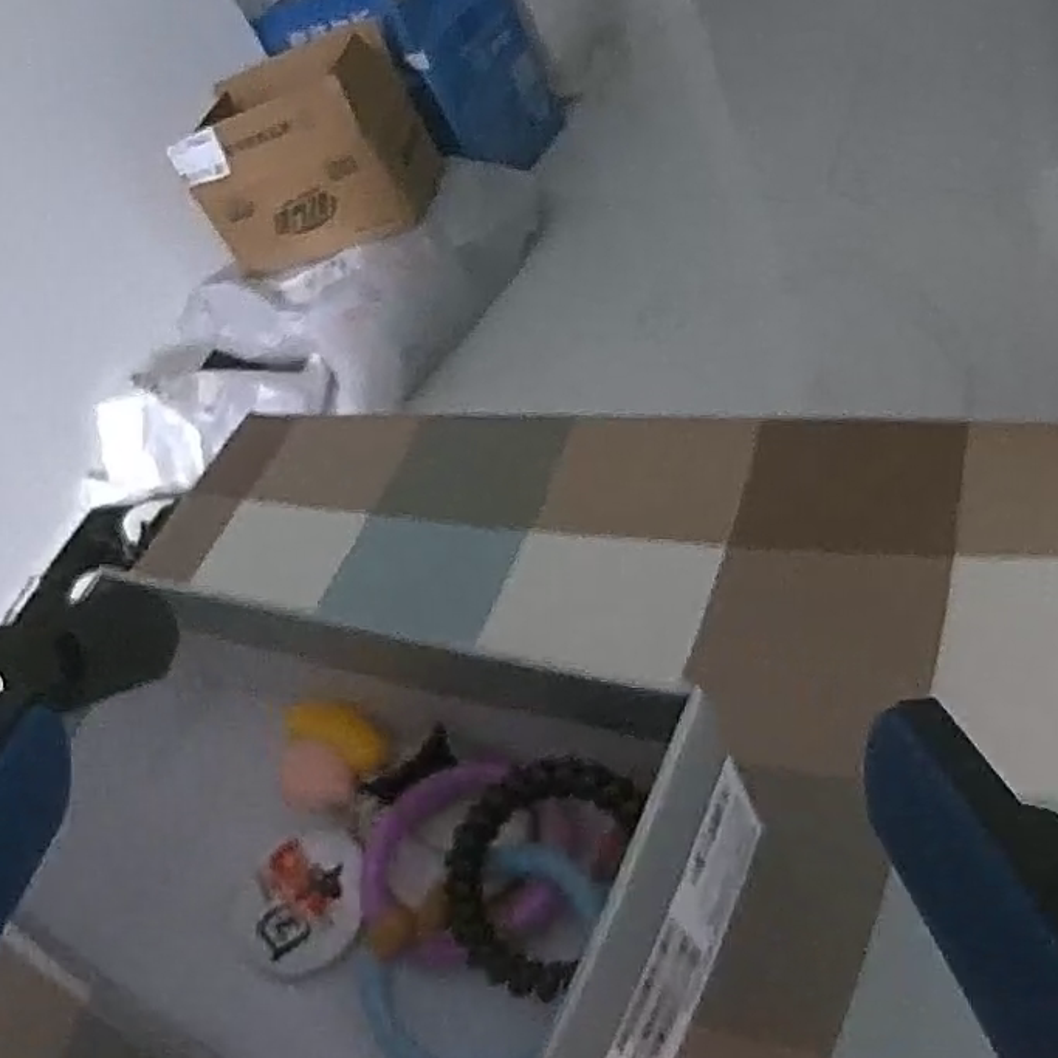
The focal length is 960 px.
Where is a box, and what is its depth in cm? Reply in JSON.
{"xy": [312, 157], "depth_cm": 107.7}
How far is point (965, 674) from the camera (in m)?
0.192
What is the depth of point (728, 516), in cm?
25.9
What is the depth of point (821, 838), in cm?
18.2
